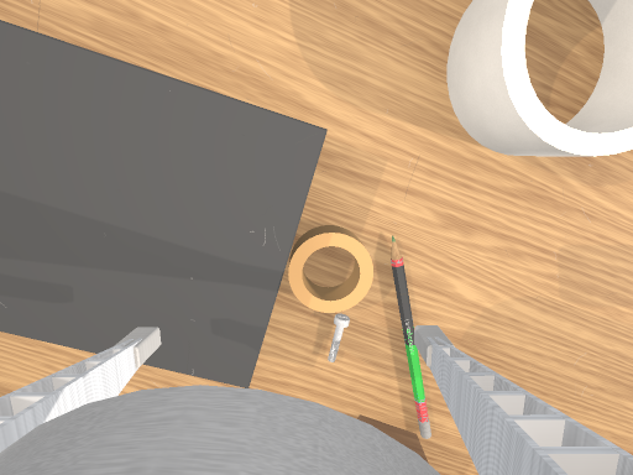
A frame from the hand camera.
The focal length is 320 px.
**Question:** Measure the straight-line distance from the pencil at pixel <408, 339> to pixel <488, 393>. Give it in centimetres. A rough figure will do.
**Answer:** 12

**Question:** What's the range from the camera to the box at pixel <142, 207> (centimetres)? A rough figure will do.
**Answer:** 14

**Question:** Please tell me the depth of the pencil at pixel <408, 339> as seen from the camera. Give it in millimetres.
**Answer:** 200

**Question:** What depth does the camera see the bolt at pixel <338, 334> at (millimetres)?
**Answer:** 197

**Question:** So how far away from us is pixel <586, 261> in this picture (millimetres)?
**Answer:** 199

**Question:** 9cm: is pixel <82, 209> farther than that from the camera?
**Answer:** Yes

